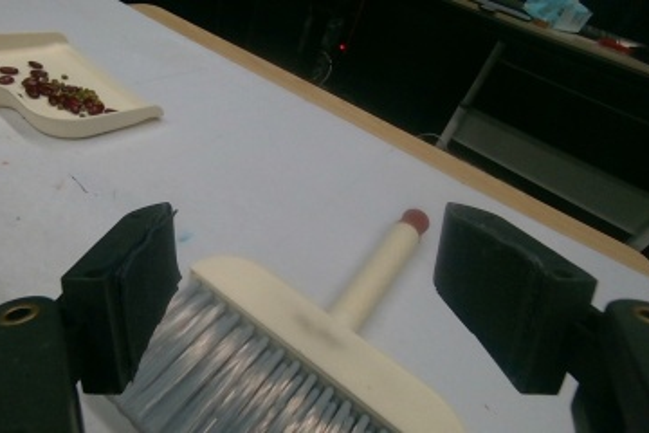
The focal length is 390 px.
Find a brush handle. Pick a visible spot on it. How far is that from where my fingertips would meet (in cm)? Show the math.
Where the fingertips would meet: pixel (306, 239), depth ≈ 11.2 cm
Brush handle: pixel (350, 311), depth ≈ 22.2 cm
Forward = object depth − fingertip depth = 22.2 − 11.2 = 11.0 cm
Right of the fingertips ≈ 3.4 cm
Down from the fingertips ≈ 4.7 cm
Distance = √(forward² + right² + down²) = √(11.0² + 3.4² + 4.7²) = 12.4 cm
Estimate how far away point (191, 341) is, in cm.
18.6
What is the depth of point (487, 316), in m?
0.081
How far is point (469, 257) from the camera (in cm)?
8.7
